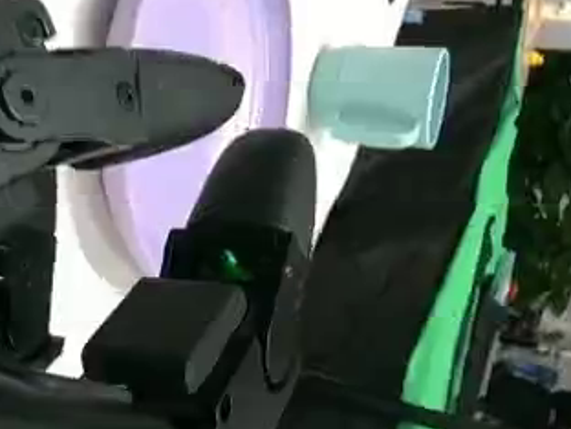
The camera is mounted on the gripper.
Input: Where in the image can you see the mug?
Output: [383, 94]
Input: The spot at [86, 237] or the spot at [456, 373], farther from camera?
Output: the spot at [456, 373]
